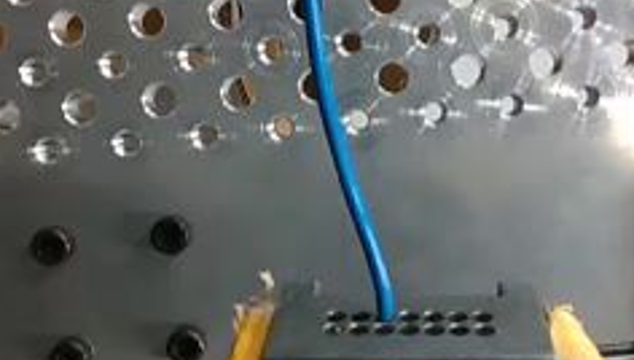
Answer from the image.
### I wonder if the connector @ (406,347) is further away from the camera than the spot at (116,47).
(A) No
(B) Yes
(A) No

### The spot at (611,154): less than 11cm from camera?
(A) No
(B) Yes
(A) No

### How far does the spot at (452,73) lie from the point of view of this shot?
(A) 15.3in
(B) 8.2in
(B) 8.2in

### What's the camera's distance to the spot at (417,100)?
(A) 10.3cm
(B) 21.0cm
(B) 21.0cm

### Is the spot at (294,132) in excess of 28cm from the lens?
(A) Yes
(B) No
(B) No

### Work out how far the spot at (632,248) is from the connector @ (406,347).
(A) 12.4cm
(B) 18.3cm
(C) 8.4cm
(A) 12.4cm

